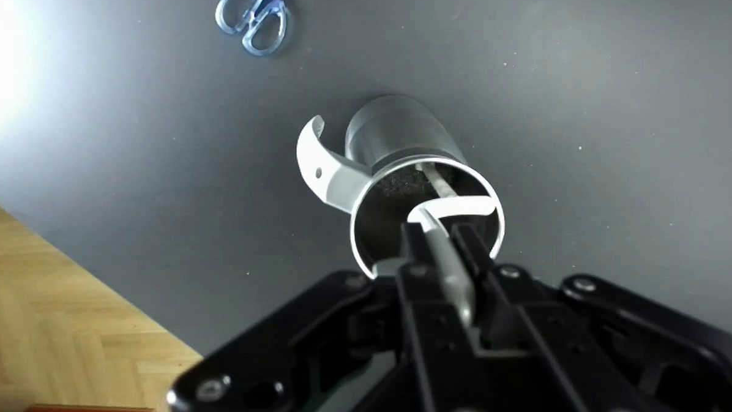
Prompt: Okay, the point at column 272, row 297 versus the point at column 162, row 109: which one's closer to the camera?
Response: the point at column 162, row 109

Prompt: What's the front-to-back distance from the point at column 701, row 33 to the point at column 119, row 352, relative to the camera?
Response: about 1011 millimeters

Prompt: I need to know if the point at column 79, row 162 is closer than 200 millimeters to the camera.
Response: no

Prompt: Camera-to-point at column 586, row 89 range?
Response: about 458 millimeters

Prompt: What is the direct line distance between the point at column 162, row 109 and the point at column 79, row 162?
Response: about 109 millimeters

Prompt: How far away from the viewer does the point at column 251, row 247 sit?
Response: about 506 millimeters

